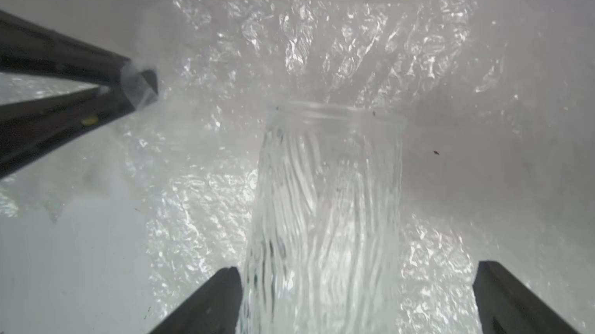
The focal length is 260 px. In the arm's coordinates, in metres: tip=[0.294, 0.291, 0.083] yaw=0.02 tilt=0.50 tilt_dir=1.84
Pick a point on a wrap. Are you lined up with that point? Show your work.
Wrap: at (332, 49)
Spot straight below the gripper: (348, 220)
Offset right in the image ≈ -0.009 m
Offset up in the image ≈ 0.096 m
Image right, in the arm's axes = (cos(yaw), sin(yaw)) = (cos(0.02), sin(0.02)) = (1.000, 0.020)
Image up, in the arm's axes = (-sin(yaw), cos(yaw)) = (-0.020, 1.000)
Move = offset right × image right + offset up × image up = -0.009 × (1.000, 0.020) + 0.096 × (-0.020, 1.000) = (-0.011, 0.096) m
Goal = tip + move = (0.294, 0.291) + (-0.011, 0.096) = (0.283, 0.387) m
Distance to move = √((-0.011)² + 0.096²) = 0.097 m
Lined up (within 0.02 m)? 0.097 ≥ 0.02, so no
